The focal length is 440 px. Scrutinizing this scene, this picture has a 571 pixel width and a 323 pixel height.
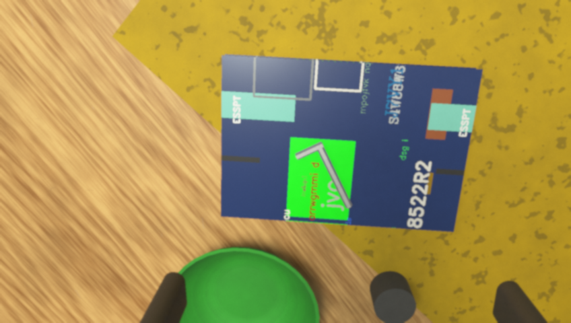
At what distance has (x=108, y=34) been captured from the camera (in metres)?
0.367

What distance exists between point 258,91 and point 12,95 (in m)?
0.220

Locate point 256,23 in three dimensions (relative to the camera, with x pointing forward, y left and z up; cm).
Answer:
(35.9, 2.4, 11.3)

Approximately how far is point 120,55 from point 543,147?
369 millimetres

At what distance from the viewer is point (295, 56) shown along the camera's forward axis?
365 mm

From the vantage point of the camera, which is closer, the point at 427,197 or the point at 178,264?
the point at 427,197

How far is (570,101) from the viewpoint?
0.365 metres

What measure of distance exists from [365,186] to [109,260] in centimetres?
25.8

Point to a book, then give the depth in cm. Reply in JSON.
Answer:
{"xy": [362, 131], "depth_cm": 36.5}

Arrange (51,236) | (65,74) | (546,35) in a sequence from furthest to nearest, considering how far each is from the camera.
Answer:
(51,236) > (65,74) > (546,35)

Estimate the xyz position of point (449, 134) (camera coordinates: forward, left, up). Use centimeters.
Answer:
(36.2, -13.5, 2.2)

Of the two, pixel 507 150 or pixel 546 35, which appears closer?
pixel 546 35

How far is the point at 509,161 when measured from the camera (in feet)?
1.253

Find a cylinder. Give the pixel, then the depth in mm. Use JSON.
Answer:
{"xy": [392, 297], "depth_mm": 393}

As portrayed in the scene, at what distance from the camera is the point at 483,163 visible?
0.384 meters

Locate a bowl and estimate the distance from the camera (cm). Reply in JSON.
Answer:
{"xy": [246, 289], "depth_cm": 42.8}

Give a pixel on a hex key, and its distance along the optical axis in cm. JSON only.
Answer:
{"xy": [329, 169], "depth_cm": 37.0}

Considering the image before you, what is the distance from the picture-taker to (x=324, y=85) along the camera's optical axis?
35.5 cm

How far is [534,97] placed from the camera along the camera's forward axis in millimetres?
365

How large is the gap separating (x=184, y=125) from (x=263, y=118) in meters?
0.074

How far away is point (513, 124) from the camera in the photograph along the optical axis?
1.221 feet
